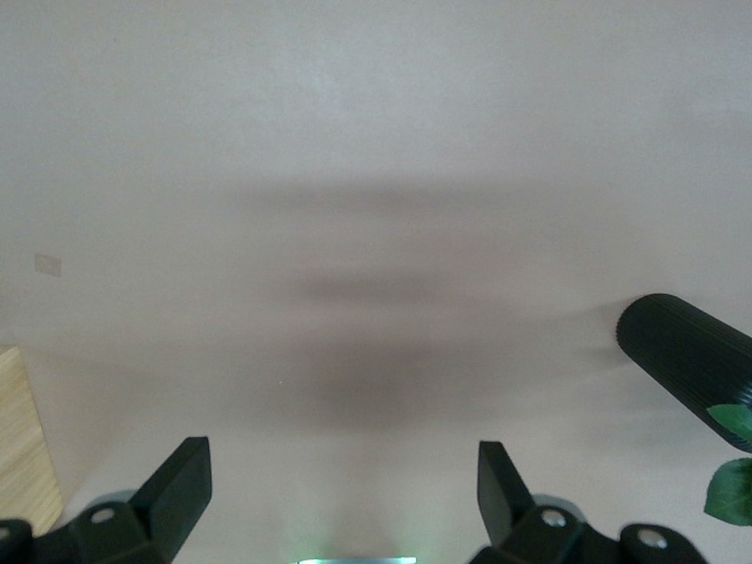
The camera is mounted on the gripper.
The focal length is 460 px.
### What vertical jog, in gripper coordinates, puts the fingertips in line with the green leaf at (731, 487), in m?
down: 0.122m

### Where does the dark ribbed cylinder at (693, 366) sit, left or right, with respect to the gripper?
right

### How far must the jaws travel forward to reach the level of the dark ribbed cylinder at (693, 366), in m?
~0.275m

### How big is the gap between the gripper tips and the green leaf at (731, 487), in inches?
~14.2in

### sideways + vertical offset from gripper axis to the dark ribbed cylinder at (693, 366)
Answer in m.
right: 0.325m and down: 0.054m

